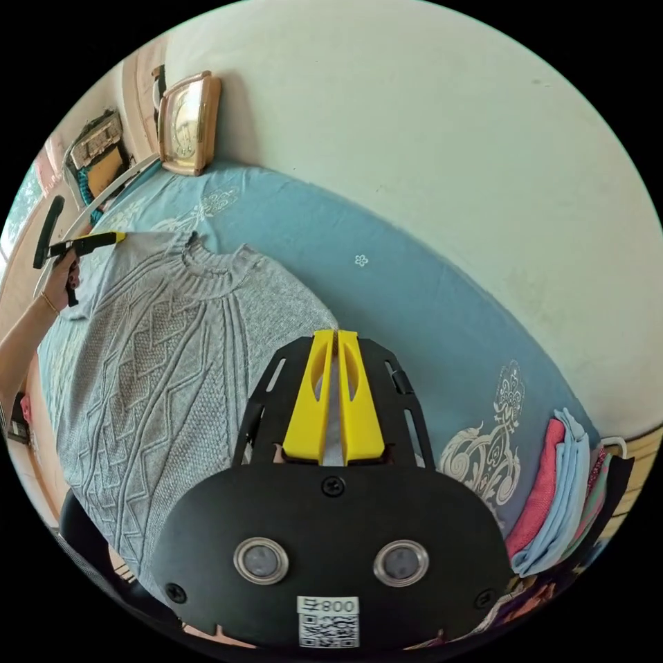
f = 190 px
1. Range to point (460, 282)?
33.7 centimetres
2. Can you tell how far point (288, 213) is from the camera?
35.1 centimetres
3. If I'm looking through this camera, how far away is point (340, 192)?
38.8 centimetres
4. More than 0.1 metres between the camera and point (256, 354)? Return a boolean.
true
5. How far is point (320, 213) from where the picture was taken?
35.6 centimetres
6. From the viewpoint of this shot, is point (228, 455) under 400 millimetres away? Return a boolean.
true
